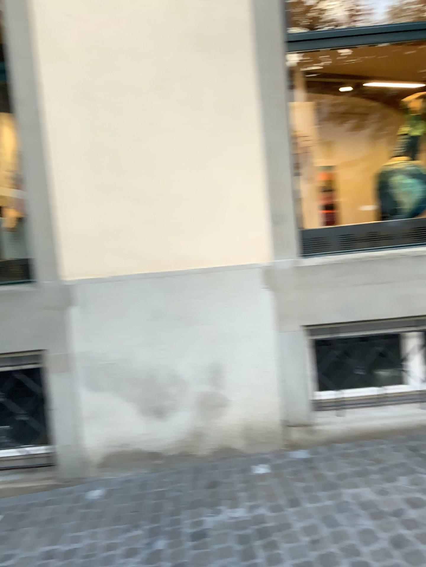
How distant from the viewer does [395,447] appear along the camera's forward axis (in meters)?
2.79

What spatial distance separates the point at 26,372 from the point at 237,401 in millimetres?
1454

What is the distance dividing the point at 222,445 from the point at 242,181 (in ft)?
5.37

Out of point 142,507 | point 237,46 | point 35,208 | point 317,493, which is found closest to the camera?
point 317,493

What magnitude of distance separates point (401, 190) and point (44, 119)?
2.39 m

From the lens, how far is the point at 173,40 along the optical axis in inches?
110

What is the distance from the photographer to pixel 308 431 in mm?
2924

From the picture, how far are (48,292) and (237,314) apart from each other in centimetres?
118

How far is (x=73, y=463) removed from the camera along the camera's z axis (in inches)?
120

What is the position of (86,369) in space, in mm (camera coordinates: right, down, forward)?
(-788, 582, 2973)

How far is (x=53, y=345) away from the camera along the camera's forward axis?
2973 millimetres

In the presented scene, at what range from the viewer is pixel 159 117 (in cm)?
284

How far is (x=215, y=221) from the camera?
2.87 metres

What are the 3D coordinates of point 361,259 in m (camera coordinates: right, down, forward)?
(0.90, -0.11, 2.85)

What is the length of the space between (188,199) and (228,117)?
21.3 inches

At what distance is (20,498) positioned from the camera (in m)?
2.93

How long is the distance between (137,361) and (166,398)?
11.7 inches

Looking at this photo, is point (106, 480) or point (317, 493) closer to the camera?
point (317, 493)

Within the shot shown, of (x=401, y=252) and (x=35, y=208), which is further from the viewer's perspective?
(x=35, y=208)

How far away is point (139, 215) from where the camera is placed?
9.47 ft

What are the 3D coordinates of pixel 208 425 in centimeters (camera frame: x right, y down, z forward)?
(-2, 93, 296)

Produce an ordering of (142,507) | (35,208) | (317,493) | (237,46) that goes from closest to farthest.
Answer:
(317,493)
(142,507)
(237,46)
(35,208)

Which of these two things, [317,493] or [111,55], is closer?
[317,493]
